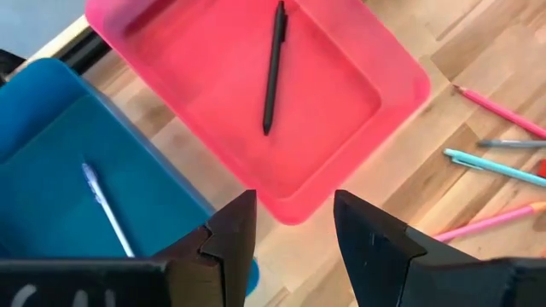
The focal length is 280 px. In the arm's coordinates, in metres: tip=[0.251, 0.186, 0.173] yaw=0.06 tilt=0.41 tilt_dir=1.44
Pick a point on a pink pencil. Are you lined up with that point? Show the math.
Pink pencil: pixel (505, 113)
Where the gripper would land: (270, 183)
Gap right in the picture ≈ 0.275 m
Gap up in the picture ≈ 0.079 m
Picture right, in the arm's axes = (cos(yaw), sin(yaw)) = (cos(0.06), sin(0.06)) = (0.998, 0.060)
Picture up, in the arm's axes = (-sin(yaw), cos(yaw)) = (-0.060, 0.998)
Move = gap right · picture right + gap up · picture up = 0.275 · (0.998, 0.060) + 0.079 · (-0.060, 0.998) = (0.270, 0.095) m
Goal = tip + move = (0.251, 0.186) + (0.270, 0.095) = (0.521, 0.281) m
Distance to move = √(0.270² + 0.095²) = 0.286 m
Lined up (within 0.02 m)? 0.286 ≥ 0.02, so no
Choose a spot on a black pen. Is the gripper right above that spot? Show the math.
Black pen: pixel (281, 18)
Where the gripper would land: (270, 183)
Gap right in the picture ≈ 0.013 m
Gap up in the picture ≈ 0.178 m
Picture right, in the arm's axes = (cos(yaw), sin(yaw)) = (cos(0.06), sin(0.06)) = (0.998, 0.060)
Picture up, in the arm's axes = (-sin(yaw), cos(yaw)) = (-0.060, 0.998)
Move = gap right · picture right + gap up · picture up = 0.013 · (0.998, 0.060) + 0.178 · (-0.060, 0.998) = (0.002, 0.178) m
Goal = tip + move = (0.251, 0.186) + (0.002, 0.178) = (0.253, 0.364) m
Distance to move = √(0.002² + 0.178²) = 0.178 m
Lined up (within 0.02 m)? 0.178 ≥ 0.02, so no
